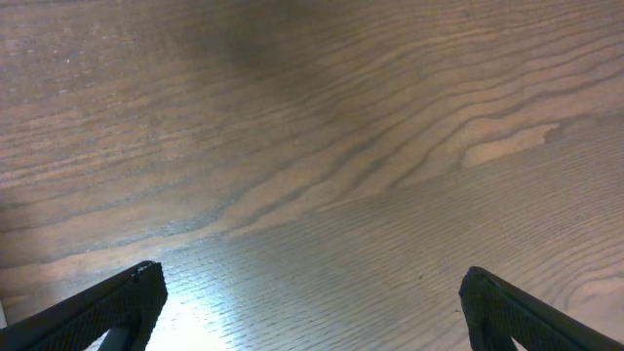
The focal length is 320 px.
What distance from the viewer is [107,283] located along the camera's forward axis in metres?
0.074

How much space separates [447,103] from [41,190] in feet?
1.085

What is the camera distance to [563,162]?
12.70 inches

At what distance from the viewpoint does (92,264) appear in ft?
0.748

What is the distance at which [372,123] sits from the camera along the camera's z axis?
0.897 feet

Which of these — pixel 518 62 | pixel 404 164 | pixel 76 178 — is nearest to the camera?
pixel 76 178

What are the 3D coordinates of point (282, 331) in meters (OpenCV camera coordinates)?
(-0.022, 0.130, 0.262)

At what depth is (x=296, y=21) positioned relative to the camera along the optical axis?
255mm

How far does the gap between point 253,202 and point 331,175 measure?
0.224ft

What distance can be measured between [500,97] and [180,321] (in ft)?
1.134

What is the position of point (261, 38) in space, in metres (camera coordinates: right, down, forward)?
(-0.037, -0.107, 0.250)

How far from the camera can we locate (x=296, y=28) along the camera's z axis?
256 mm

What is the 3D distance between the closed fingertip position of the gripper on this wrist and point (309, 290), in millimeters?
182

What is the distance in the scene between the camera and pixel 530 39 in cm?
30.8

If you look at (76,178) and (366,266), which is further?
(366,266)

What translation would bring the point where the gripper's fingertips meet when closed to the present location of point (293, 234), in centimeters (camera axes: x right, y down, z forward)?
(-1.2, 1.5, 16.6)

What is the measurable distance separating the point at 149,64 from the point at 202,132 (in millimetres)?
61

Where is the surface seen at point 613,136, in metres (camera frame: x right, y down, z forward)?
(0.327, -0.041, 0.336)

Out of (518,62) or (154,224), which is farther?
(518,62)

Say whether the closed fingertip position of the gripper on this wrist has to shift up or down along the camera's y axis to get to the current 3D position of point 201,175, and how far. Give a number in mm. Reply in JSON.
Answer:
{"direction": "up", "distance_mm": 33}

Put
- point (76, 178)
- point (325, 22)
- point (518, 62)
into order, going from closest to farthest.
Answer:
point (76, 178) → point (325, 22) → point (518, 62)

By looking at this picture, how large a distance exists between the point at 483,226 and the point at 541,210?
0.236 feet

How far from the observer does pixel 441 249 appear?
294 mm

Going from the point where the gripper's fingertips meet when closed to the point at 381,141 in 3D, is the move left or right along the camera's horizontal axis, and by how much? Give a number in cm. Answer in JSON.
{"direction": "right", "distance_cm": 6.3}

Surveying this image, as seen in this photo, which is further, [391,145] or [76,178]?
[391,145]

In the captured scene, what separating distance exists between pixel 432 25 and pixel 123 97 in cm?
26.4

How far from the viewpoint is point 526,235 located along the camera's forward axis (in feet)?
1.035
